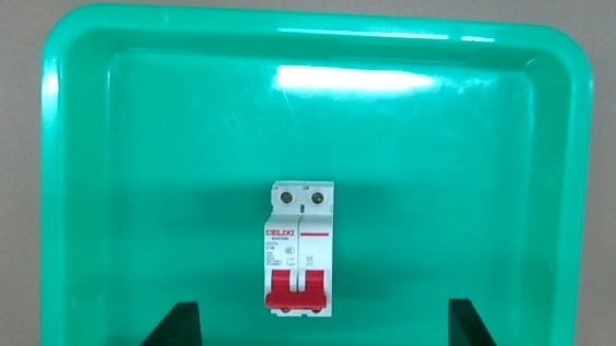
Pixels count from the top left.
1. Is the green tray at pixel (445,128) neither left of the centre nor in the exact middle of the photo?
yes
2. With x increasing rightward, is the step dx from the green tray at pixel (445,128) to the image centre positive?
no
